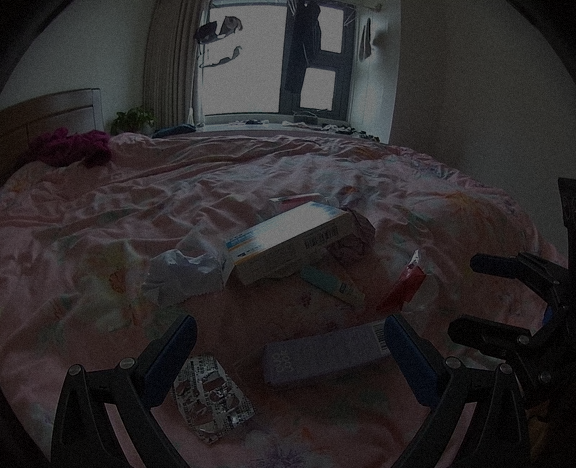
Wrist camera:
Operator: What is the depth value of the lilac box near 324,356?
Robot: around 166 mm
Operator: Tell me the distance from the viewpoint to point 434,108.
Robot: around 1226 mm
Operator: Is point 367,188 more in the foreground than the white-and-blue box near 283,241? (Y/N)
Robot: N
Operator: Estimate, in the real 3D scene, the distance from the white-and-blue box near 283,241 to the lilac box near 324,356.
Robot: around 105 mm
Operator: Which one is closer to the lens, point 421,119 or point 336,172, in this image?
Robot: point 336,172
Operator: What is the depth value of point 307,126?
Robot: around 1727 mm
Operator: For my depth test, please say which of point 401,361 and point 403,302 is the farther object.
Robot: point 403,302
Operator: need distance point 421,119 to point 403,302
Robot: around 1795 mm
